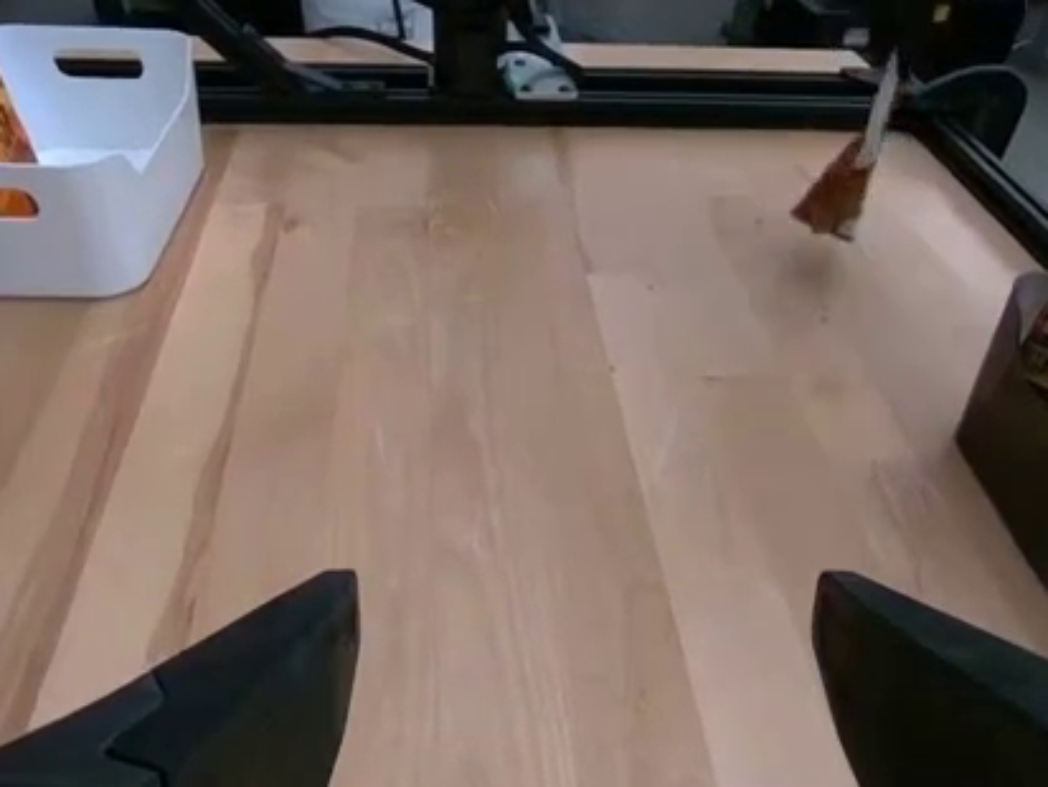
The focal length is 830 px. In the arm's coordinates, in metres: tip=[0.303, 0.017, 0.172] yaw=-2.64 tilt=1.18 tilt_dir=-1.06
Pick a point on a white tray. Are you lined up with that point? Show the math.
White tray: pixel (74, 176)
Going straight down, the gripper lands: below the picture
Offset right in the picture ~ -0.231 m
Offset up in the picture ~ 0.327 m
Picture right, in the arm's axes = (cos(yaw), sin(yaw)) = (cos(-2.64), sin(-2.64)) = (-0.877, -0.481)
Picture up, in the arm's axes = (-sin(yaw), cos(yaw)) = (0.481, -0.877)
Move = offset right * picture right + offset up * picture up = -0.231 * (-0.877, -0.481) + 0.327 * (0.481, -0.877) = (0.360, -0.176) m
New position = tip + move = (0.303, 0.017) + (0.360, -0.176) = (0.663, -0.159) m
Distance to move = sqrt(0.360**2 + (-0.176)**2) = 0.401 m
Lined up (within 0.02 m)? 0.401 >= 0.02, so no
